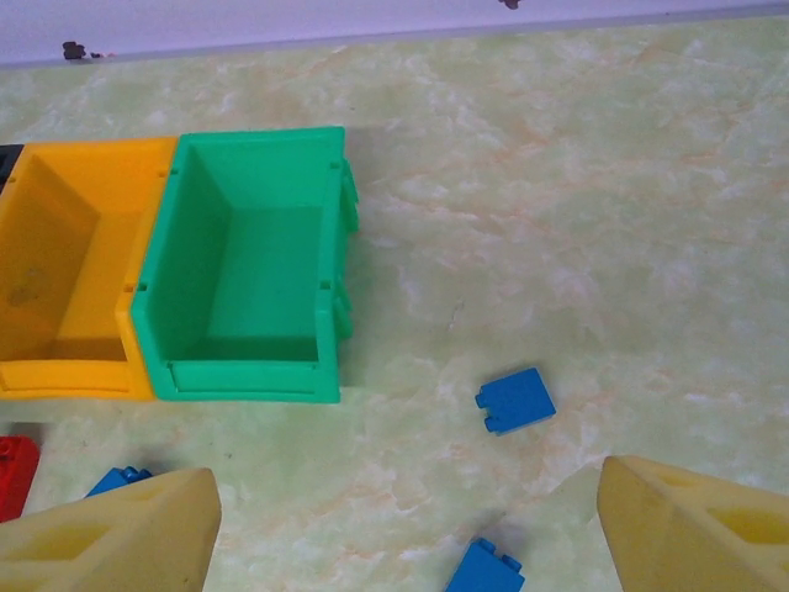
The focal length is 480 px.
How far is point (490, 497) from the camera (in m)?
0.294
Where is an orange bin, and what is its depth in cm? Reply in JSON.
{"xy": [78, 200], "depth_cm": 38.9}
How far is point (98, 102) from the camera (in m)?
0.483
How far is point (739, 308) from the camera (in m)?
0.331
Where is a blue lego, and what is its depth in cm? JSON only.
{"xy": [515, 400], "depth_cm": 30.4}
